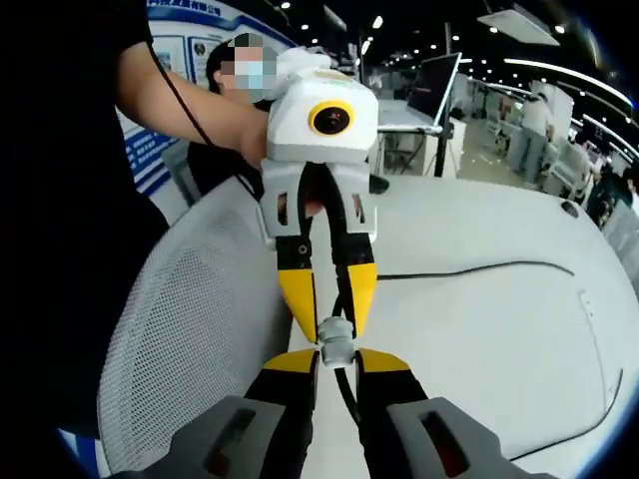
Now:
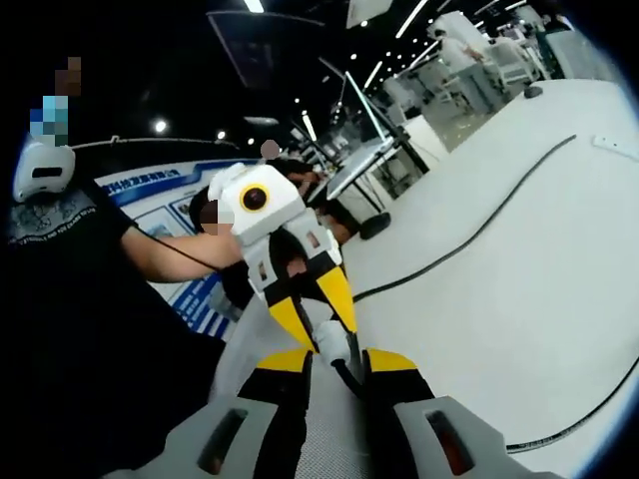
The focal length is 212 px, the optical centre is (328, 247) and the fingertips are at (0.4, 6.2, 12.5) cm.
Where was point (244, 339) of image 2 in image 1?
[189, 229]
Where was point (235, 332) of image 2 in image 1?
[184, 218]
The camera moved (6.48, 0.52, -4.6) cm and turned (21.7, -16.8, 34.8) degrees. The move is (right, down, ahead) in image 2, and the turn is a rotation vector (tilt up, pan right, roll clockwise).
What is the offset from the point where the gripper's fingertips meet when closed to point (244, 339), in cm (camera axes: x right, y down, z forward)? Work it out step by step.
Same point in image 1: (189, 229)
Lens distortion: too large to triangulate
Estimated depth ≈ 27.5 cm
Right of the camera ≈ -12.6 cm
Down from the camera ≈ 13.6 cm
From the fingertips = (right, down, depth) − fingertips = (-12.6, 13.6, 27.5) − (0.4, 6.2, 12.5) = (-13.0, 7.4, 15.0) cm
Between the fingers? no
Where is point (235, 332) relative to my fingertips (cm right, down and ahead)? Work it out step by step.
Same point in image 1: (184, 218)
Lens distortion: too large to triangulate
Estimated depth ≈ 27.7 cm
Right of the camera ≈ -14.0 cm
Down from the camera ≈ 12.7 cm
From the fingertips = (right, down, depth) − fingertips = (-14.0, 12.7, 27.7) − (0.4, 6.2, 12.5) = (-14.4, 6.5, 15.2) cm
Between the fingers? no
